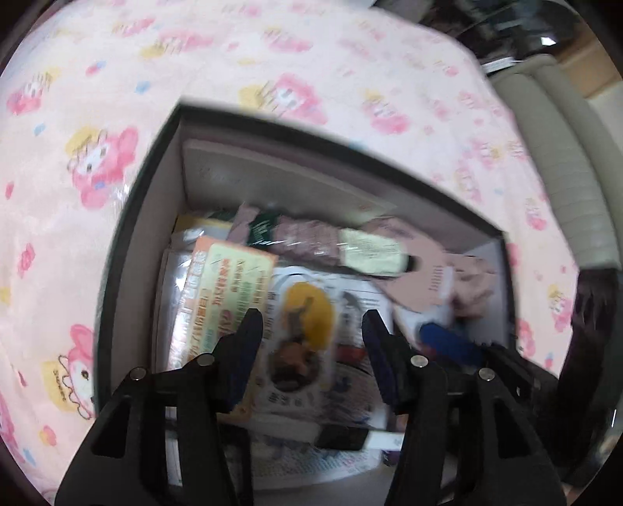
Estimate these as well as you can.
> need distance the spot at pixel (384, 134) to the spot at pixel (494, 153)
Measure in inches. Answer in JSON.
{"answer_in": 15.0}
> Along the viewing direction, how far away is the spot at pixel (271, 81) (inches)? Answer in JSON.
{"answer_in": 9.4}
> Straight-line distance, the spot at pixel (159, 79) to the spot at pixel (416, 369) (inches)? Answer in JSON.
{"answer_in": 13.5}
